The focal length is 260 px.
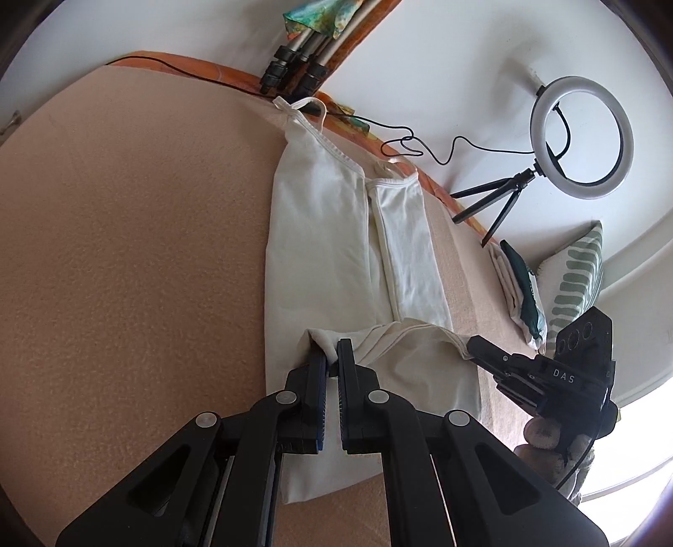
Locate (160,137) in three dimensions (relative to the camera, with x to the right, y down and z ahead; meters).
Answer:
(-0.146, -0.121, 0.162)

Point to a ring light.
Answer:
(582,137)

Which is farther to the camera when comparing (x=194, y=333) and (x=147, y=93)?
(x=147, y=93)

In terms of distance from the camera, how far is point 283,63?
24.9 centimetres

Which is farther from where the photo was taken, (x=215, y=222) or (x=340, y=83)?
(x=340, y=83)

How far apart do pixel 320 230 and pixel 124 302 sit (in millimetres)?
149

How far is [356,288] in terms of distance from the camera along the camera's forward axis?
7.61 inches

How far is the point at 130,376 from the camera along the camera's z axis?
3.62 inches

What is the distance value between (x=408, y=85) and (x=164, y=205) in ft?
1.32

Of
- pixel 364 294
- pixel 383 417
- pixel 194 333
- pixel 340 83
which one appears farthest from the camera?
pixel 340 83

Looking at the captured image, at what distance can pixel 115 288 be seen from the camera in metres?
0.10

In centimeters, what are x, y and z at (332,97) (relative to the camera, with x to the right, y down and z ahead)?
(0.2, -29.8, 35.3)

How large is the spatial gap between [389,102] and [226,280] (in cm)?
40.0

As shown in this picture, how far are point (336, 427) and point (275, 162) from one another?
8.83 inches

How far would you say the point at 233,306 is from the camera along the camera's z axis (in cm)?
14.4

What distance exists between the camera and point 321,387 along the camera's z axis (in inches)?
3.49

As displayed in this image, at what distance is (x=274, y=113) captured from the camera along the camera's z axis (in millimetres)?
269

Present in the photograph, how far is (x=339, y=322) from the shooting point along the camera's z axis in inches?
6.74
